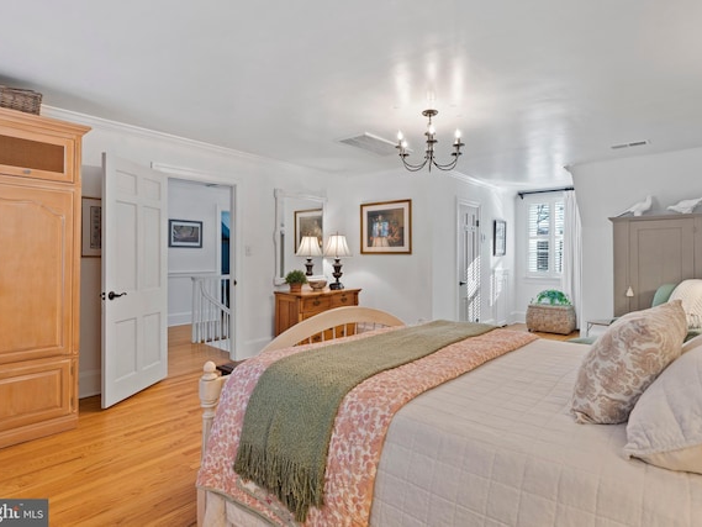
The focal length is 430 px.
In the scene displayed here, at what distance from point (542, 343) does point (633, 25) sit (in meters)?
1.66

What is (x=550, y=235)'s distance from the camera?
702 centimetres

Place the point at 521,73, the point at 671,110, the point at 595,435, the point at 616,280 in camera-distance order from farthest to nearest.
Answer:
the point at 616,280, the point at 671,110, the point at 521,73, the point at 595,435

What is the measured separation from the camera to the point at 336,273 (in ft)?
17.8

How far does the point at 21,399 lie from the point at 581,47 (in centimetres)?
391

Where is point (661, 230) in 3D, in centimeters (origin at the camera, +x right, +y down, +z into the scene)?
(313, -33, 425)

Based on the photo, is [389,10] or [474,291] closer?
[389,10]

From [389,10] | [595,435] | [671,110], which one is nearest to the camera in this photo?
[595,435]

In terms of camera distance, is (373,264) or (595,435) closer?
(595,435)

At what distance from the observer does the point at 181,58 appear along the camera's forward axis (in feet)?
8.08

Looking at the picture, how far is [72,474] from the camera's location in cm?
234

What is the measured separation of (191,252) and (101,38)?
5320 mm

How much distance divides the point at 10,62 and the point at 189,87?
3.19ft

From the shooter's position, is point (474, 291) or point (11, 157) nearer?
point (11, 157)

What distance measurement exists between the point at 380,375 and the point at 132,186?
2966mm

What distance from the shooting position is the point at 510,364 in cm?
192

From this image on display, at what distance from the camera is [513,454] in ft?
3.65

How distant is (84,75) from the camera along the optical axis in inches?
107

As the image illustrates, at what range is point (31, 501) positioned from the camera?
6.88 feet

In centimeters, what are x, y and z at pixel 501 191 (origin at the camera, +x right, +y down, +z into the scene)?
(249, -118, 703)

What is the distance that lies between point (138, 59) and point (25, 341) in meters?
1.89

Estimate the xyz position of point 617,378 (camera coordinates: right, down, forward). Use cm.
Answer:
(78, 34, 124)

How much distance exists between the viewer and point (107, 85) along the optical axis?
286cm
